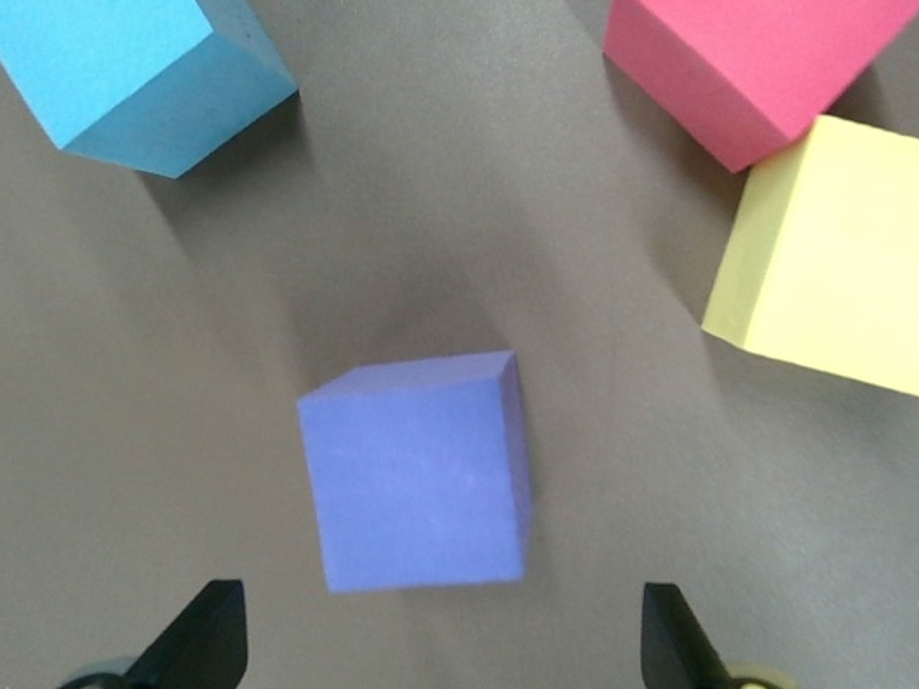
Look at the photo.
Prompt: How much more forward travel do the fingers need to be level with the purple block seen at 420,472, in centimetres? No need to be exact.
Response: That'd be 3 centimetres.

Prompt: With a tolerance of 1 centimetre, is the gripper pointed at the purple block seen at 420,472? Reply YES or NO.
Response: NO.

